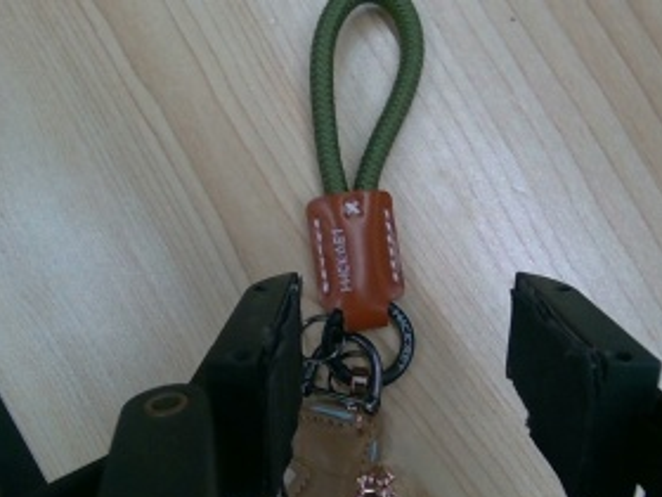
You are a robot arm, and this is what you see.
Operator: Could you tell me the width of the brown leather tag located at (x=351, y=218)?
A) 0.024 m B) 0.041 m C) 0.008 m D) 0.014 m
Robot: A) 0.024 m
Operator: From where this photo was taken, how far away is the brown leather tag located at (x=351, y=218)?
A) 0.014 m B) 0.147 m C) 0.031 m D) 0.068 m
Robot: B) 0.147 m
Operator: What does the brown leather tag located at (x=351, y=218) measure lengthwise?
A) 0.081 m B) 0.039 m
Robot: B) 0.039 m
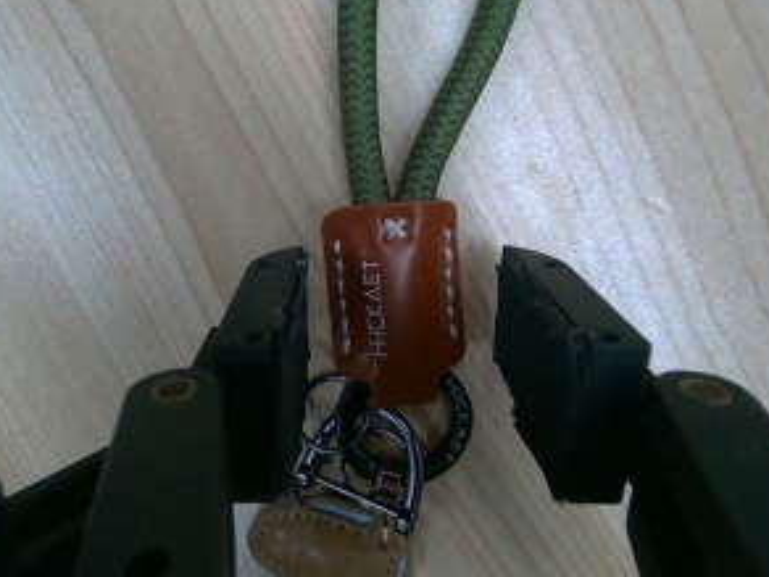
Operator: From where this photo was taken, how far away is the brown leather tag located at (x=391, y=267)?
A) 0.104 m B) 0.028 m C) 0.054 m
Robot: A) 0.104 m
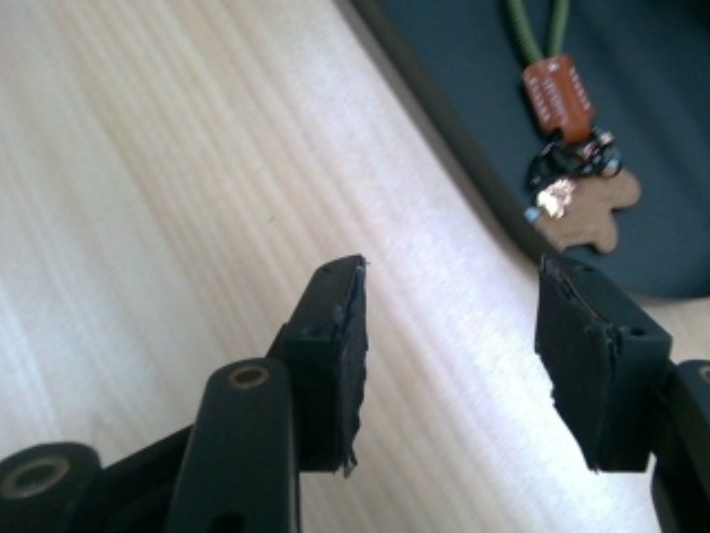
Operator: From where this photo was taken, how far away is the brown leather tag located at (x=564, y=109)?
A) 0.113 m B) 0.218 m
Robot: B) 0.218 m
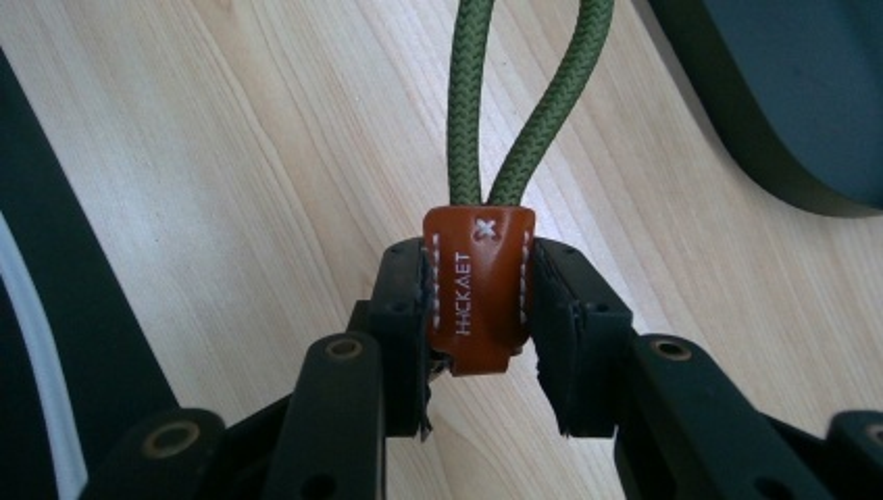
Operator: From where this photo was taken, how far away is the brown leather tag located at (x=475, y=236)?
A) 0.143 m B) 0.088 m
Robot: B) 0.088 m
